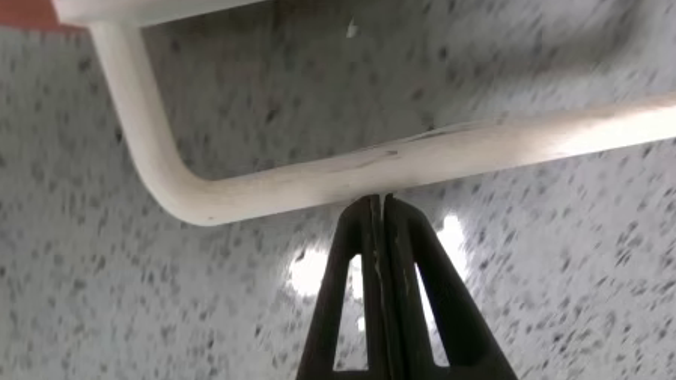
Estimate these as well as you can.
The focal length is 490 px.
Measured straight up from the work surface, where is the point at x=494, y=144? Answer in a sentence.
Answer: Its height is 0.045 metres.
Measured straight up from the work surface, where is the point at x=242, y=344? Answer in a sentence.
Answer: It's 0.000 metres up.
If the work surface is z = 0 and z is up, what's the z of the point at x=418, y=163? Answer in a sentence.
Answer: It's 0.045 metres up.
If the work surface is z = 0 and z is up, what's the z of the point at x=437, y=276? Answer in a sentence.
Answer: Its height is 0.071 metres.
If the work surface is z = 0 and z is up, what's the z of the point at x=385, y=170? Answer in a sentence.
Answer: Its height is 0.045 metres.
